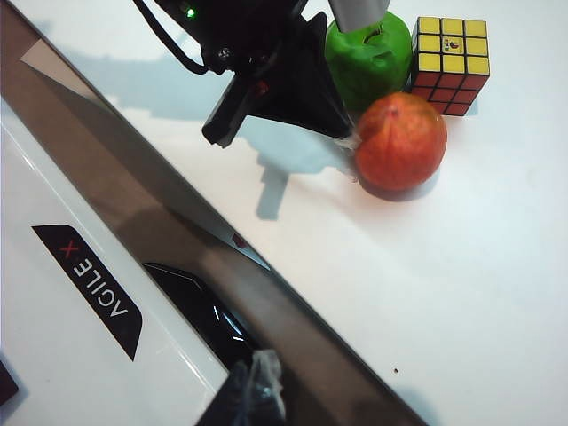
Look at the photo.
<question>Estimate the distance between the camera and the cube at 450,51. Give it in inches. Reply in plain English.</question>
<answer>13.0 in or so.</answer>
<question>I'm about to grab the cube at 450,51. How wide is it (inches)? Reply in plain English.</question>
<answer>2.3 in or so.</answer>
